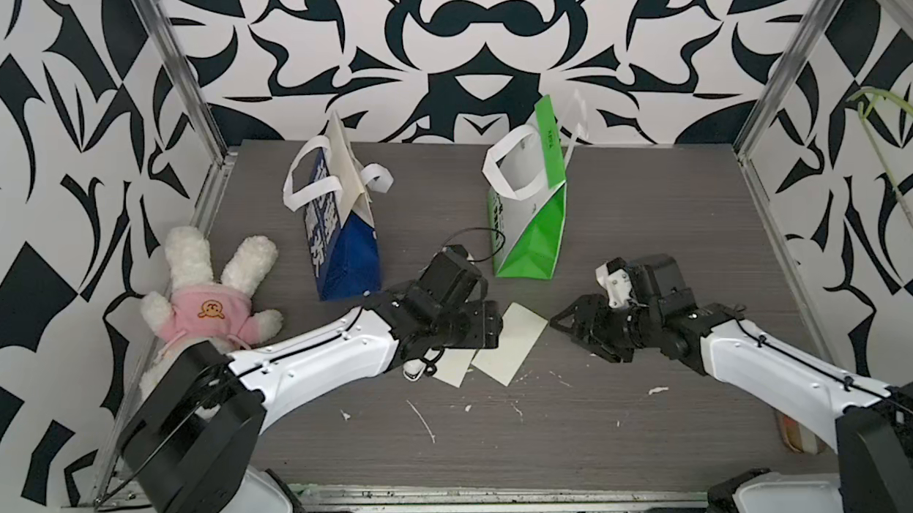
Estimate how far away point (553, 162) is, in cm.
84.6
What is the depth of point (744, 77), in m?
1.142
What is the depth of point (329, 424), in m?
0.863
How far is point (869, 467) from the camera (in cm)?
43.2
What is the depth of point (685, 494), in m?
0.799
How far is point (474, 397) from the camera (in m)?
0.883
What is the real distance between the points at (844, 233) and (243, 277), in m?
1.038
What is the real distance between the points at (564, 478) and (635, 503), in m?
0.103
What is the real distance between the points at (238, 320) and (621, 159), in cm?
83.8
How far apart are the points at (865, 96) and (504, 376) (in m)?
0.748
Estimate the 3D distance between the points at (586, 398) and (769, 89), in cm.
74.0
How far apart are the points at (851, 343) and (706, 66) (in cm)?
57.1
